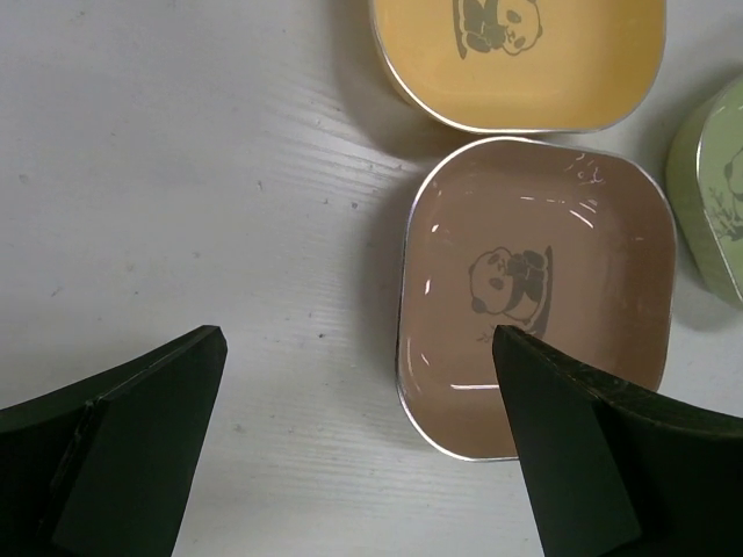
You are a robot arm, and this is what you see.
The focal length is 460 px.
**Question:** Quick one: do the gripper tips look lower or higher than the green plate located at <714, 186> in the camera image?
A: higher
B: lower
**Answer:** B

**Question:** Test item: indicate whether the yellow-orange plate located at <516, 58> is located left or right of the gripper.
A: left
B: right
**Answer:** B

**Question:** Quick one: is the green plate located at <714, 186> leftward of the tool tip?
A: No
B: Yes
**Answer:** A

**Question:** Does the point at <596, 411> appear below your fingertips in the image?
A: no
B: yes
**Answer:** B

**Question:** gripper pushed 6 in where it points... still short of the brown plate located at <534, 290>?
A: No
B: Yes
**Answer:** A

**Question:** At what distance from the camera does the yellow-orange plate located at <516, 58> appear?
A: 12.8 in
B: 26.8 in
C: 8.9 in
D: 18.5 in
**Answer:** C

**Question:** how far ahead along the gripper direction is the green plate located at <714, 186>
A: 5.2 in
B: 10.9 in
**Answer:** A

